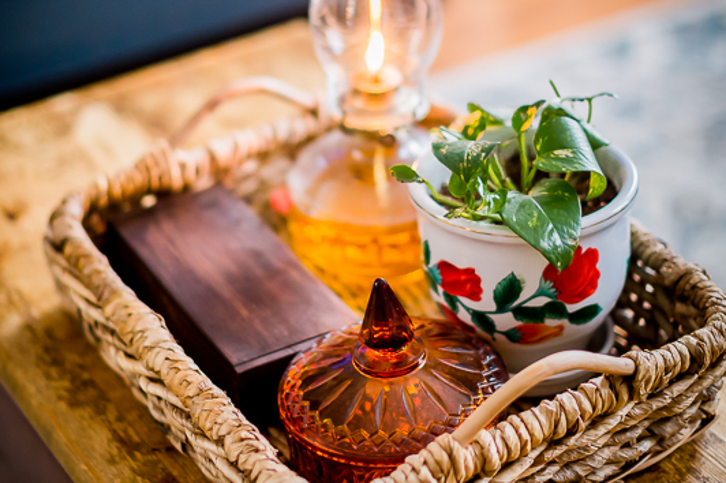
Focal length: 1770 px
(1) What would you say the width of the dark wood box lid at (224, 285) is? (in mm) No need to be exact. Use a full sentence.
Solution: For the dark wood box lid at (224, 285), the width is 89 mm.
(2) What would you say the width of the white ceramic planter at (502, 255) is? (in mm) No need to be exact. Use a full sentence.
Solution: For the white ceramic planter at (502, 255), the width is 128 mm.
(3) How far are the braided basket handle at (534, 379) and the white ceramic planter at (502, 255) from each other? (in mm) No need to be exact. Use a full sentence.
Solution: As the crow flies, the braided basket handle at (534, 379) to the white ceramic planter at (502, 255) is 105 mm.
(4) Next, the distance between the oil lamp at (366, 67) and the amber candy dish at (382, 393). (in mm) No need to be exact. Use a full sentence.
Solution: The segment joining the oil lamp at (366, 67) and the amber candy dish at (382, 393) has a length of 280 mm.
(5) Which is nearer to us in this shot, the white ceramic planter at (502, 255) or the oil lamp at (366, 67)? Use a full sentence.
Solution: From the camera's viewpoint, the closer of the white ceramic planter at (502, 255) and the oil lamp at (366, 67) is the white ceramic planter.
